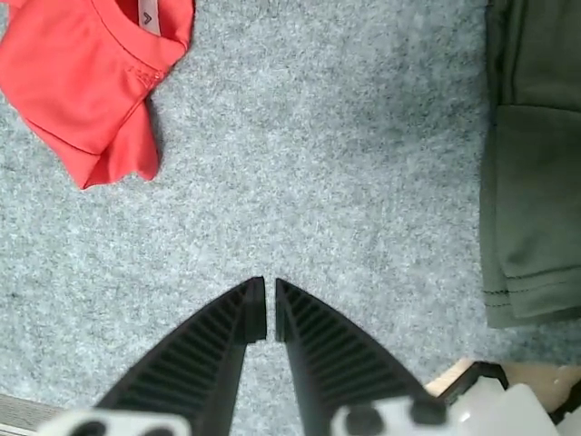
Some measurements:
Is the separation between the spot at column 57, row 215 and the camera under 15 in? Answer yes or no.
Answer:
Yes.
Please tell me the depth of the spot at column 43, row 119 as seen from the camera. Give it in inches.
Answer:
About 7.8 in.
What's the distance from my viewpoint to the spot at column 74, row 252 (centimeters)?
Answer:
About 24.6 cm.
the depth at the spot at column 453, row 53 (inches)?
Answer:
About 7.4 in.
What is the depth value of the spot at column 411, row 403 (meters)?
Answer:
About 0.077 m.
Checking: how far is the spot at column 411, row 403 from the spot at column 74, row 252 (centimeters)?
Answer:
About 22.6 cm.
